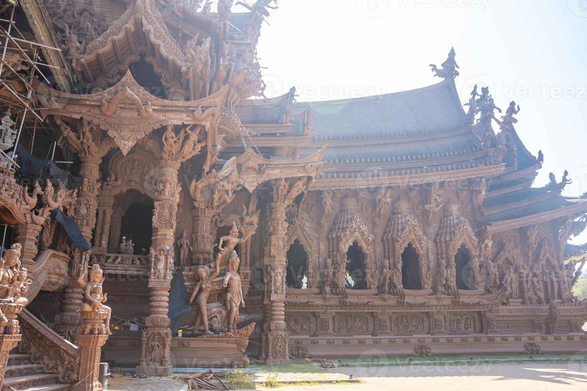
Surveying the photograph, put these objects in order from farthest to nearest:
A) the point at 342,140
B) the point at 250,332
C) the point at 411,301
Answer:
the point at 342,140, the point at 411,301, the point at 250,332

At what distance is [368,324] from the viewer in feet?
48.3

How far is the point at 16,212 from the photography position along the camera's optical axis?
7980 mm

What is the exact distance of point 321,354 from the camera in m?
13.8

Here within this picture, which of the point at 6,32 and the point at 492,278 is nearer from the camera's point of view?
the point at 6,32

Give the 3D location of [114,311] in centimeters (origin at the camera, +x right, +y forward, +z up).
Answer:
(-427, 1090, -276)

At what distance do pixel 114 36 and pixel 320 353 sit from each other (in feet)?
33.6

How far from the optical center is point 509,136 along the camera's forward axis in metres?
17.8

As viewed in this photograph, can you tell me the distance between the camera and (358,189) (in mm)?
15859

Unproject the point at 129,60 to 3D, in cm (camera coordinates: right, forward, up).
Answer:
(-397, 1105, 327)

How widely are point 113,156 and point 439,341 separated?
1116cm

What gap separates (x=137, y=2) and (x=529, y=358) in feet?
47.0

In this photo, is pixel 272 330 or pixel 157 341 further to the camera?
pixel 272 330

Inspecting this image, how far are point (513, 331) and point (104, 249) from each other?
13230 mm

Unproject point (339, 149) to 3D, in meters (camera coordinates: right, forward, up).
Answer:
(1.84, 18.23, 1.84)

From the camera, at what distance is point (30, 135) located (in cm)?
1062

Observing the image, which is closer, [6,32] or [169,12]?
[6,32]

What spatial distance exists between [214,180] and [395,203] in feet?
23.8

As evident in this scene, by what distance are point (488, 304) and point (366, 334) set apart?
4.22 metres

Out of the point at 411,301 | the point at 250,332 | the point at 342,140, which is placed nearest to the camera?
the point at 250,332

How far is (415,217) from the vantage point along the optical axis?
15984 mm

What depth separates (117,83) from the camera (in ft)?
31.4

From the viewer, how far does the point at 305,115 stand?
47.2 ft
